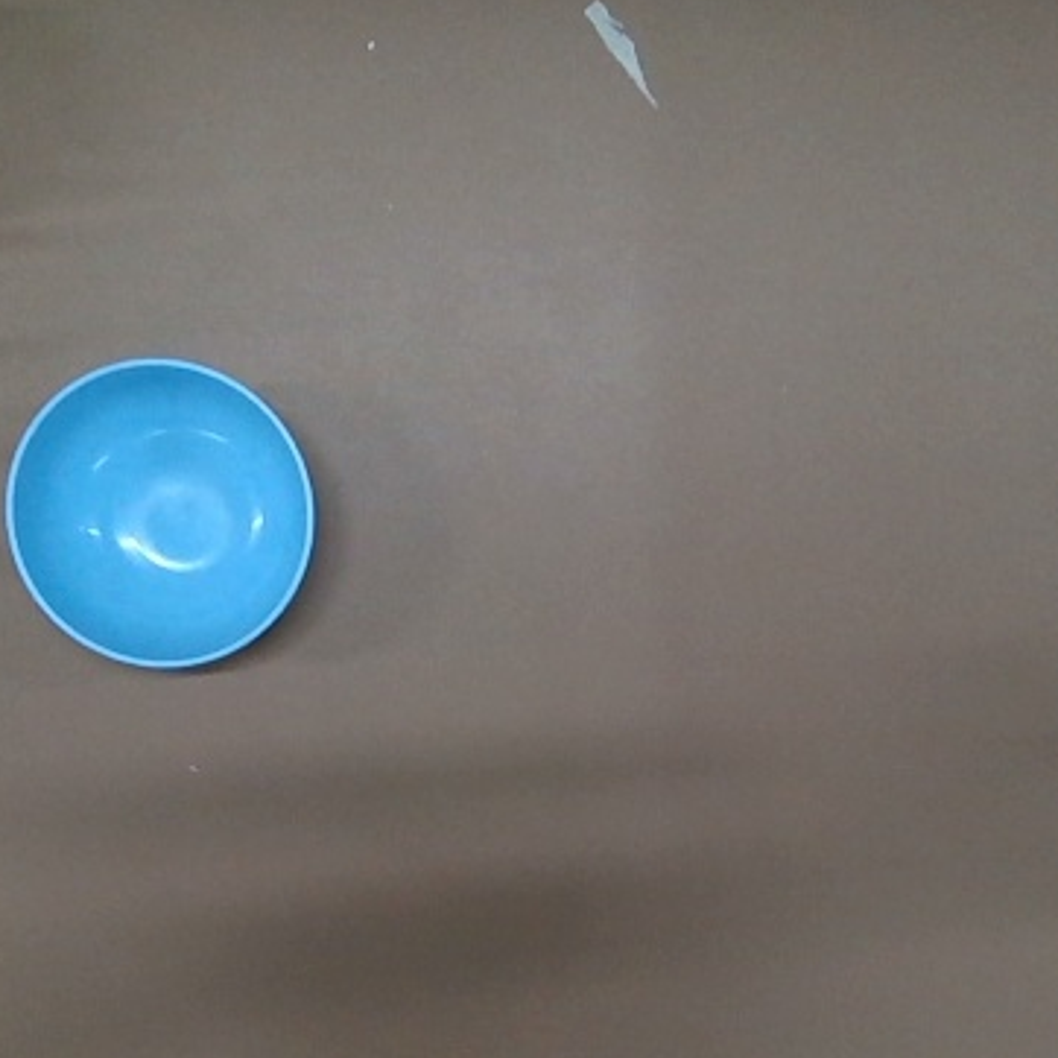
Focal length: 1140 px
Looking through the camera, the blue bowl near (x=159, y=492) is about 20.9 inches away.
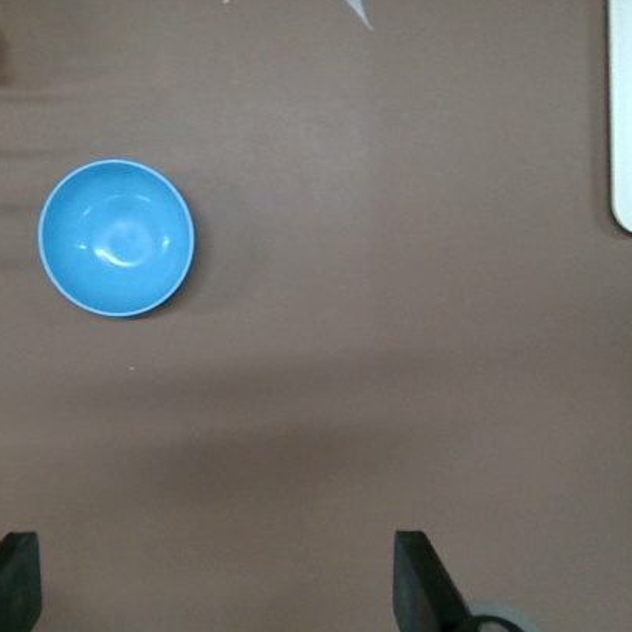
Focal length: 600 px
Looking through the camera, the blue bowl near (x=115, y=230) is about 21.8 inches away.
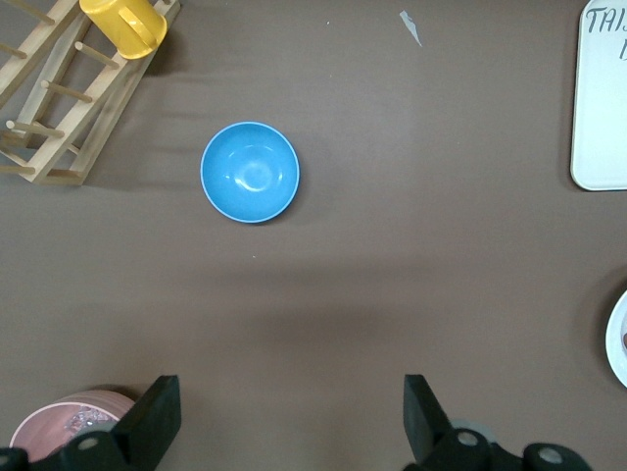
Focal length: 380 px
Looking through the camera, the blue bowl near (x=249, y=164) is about 21.5 inches away.
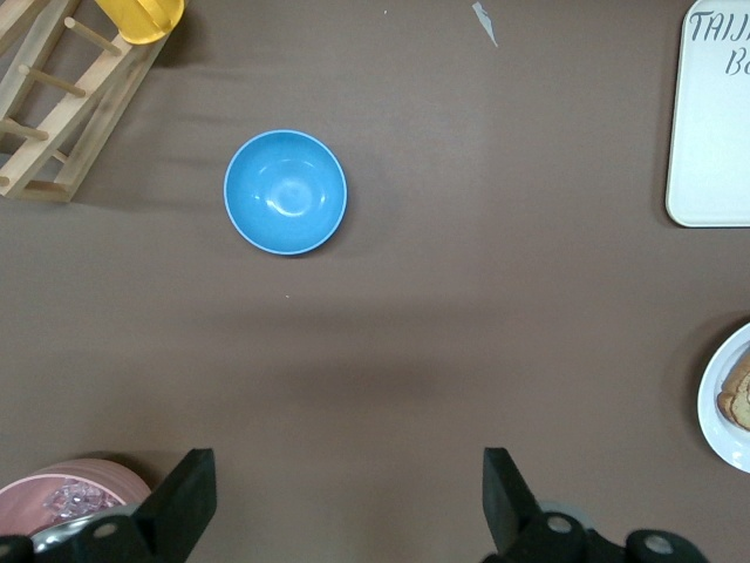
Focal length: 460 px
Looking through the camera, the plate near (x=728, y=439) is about 22.9 inches away.
